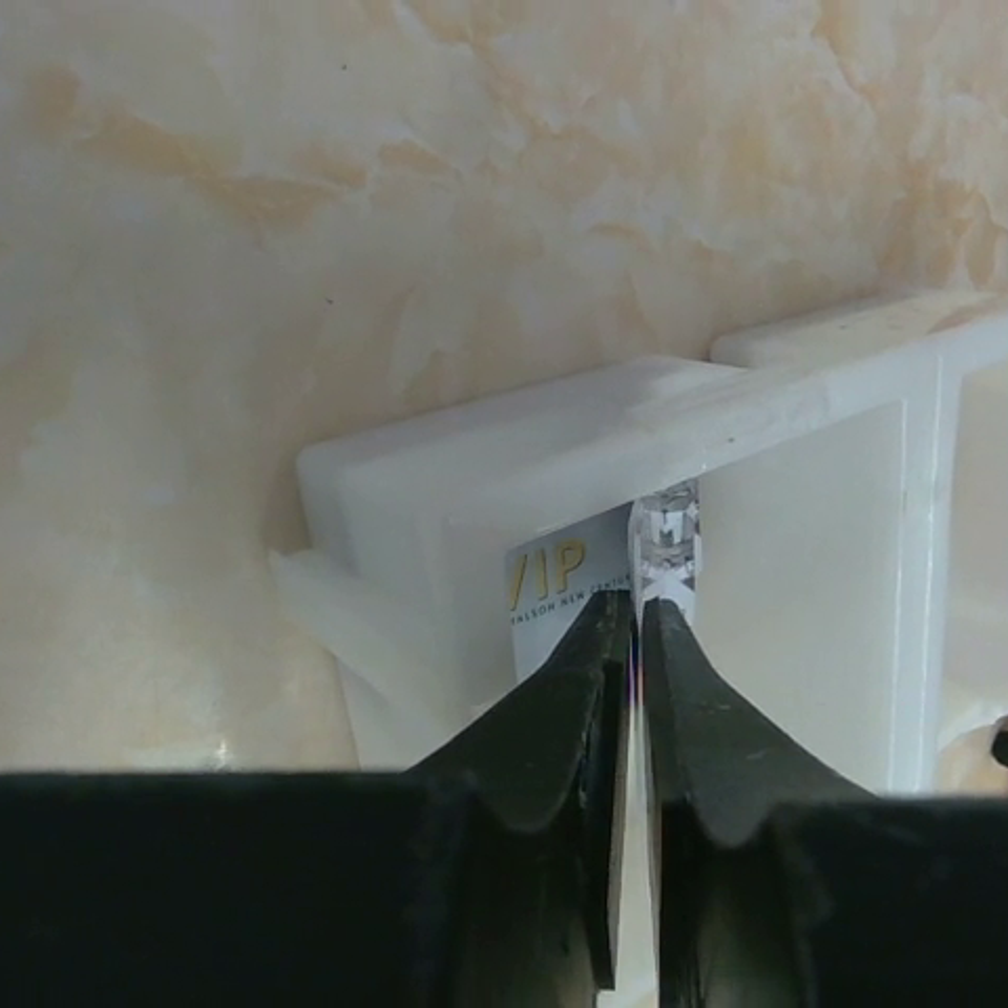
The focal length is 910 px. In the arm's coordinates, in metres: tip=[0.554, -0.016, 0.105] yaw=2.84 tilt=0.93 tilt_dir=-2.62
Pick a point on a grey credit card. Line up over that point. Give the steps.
Grey credit card: pixel (547, 601)
Where the gripper would land: (394, 528)
Offset right in the image ≈ 0.023 m
Offset up in the image ≈ -0.016 m
Image right, in the arm's axes = (cos(yaw), sin(yaw)) = (cos(2.84), sin(2.84)) = (-0.955, 0.297)
Image up, in the arm's axes = (-sin(yaw), cos(yaw)) = (-0.297, -0.955)
Move = offset right · image right + offset up · image up = 0.023 · (-0.955, 0.297) + (-0.016) · (-0.297, -0.955) = (-0.017, 0.022) m
New position = tip + move = (0.554, -0.016) + (-0.017, 0.022) = (0.537, 0.006) m
Length of the move = √((-0.017)² + 0.022²) = 0.028 m
Lined up to begin with (within 0.02 m)? 0.028 ≥ 0.02, so no
